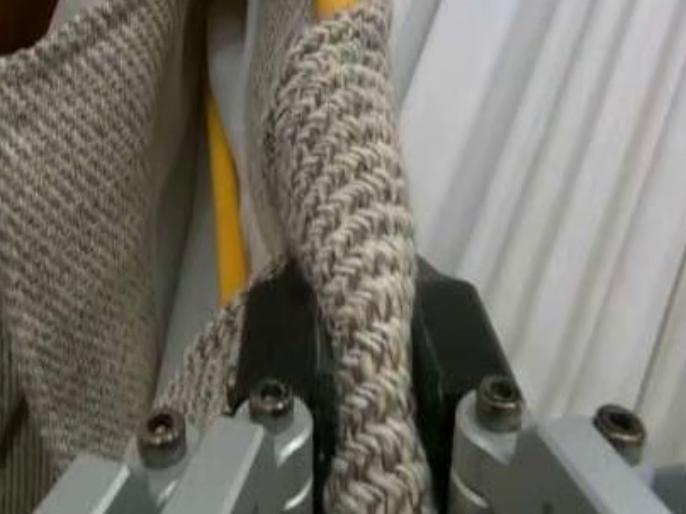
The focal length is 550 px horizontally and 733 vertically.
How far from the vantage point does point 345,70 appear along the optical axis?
0.126 metres

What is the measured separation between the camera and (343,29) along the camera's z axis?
0.129 meters

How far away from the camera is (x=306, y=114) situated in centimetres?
12.1

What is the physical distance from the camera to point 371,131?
0.122 metres

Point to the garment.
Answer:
(348, 297)

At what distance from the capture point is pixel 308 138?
11.9cm

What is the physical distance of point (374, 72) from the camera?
12.9cm

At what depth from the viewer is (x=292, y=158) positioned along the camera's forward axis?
120mm
